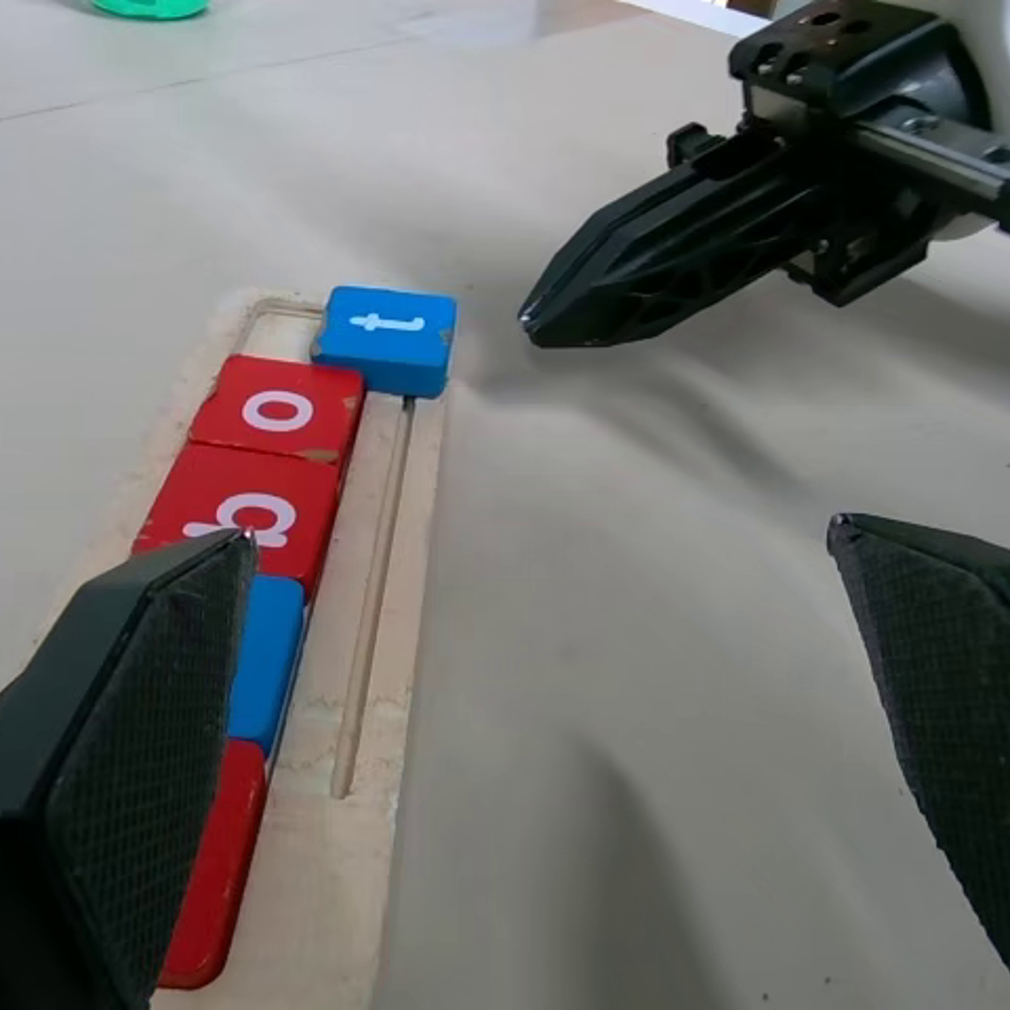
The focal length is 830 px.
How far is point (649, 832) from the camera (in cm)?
12.9
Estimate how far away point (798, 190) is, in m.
0.189
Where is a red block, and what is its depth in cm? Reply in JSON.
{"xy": [285, 409], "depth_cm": 18.0}
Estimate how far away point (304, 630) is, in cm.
14.5
